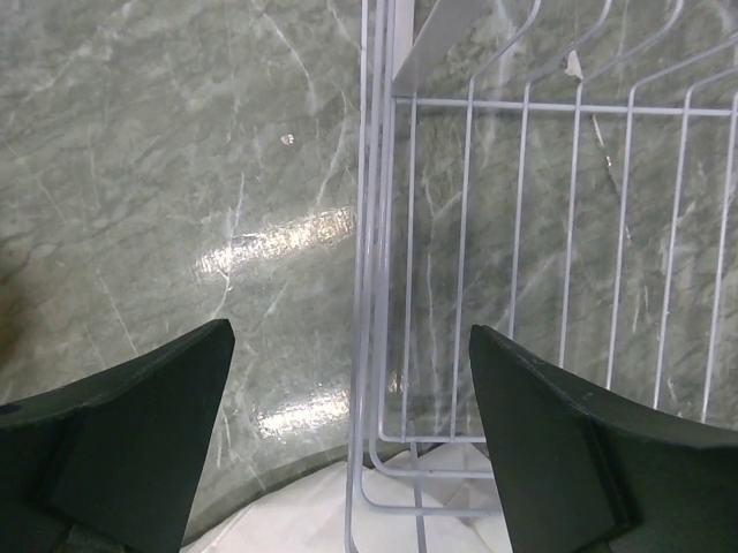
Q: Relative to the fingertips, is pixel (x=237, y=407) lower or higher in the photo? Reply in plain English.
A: Pixel (x=237, y=407) is lower in the photo.
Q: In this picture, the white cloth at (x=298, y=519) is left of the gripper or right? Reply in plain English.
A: I'm going with left.
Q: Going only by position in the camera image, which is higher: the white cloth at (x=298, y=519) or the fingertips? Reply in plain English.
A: The fingertips are higher in the camera image.
